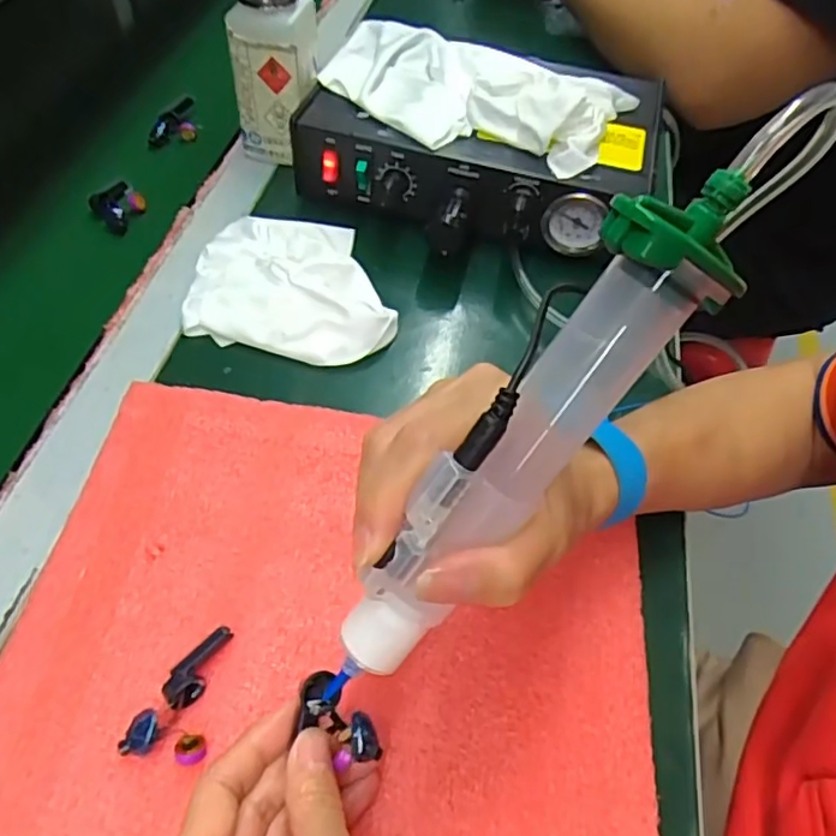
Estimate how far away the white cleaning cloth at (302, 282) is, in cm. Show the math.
Edge pixels: (194, 269), (397, 312)
Physical size ≈ 12.6 cm
Size in the image = √((397 − 194)² + (312 − 269)²) = 208 px
Focal length ≈ 680 px
Distance = focal length × physical size / size in the image = 680 × 12.6 / 208 = 41.2 cm
